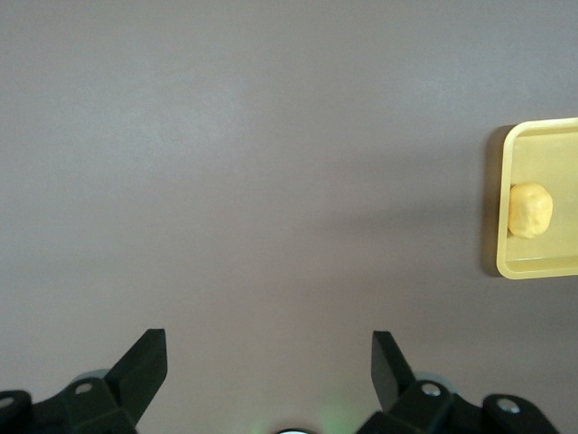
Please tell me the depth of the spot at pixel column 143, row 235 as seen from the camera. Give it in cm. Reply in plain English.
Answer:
The photo places the spot at pixel column 143, row 235 at a depth of 59.1 centimetres.
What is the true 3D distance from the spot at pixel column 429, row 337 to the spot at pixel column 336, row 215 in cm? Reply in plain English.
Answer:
The real-world distance between the spot at pixel column 429, row 337 and the spot at pixel column 336, row 215 is approximately 28.3 centimetres.
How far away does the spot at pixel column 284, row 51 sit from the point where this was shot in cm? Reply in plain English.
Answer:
The spot at pixel column 284, row 51 appears at a camera distance of 53.1 centimetres.
